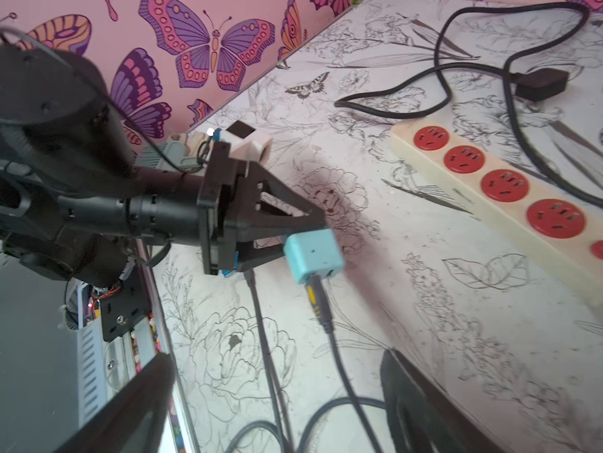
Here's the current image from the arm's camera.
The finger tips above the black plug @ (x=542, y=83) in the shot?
No.
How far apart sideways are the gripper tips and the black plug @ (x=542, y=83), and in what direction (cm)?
Looks like 28.9 cm to the right.
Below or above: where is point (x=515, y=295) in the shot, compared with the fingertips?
In the shot, point (x=515, y=295) is above the fingertips.
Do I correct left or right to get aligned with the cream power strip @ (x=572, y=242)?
right
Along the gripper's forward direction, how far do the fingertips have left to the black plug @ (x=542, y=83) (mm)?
Roughly 250 mm ahead of the tips.
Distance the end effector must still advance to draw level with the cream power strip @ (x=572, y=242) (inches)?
It's 4.5 in.
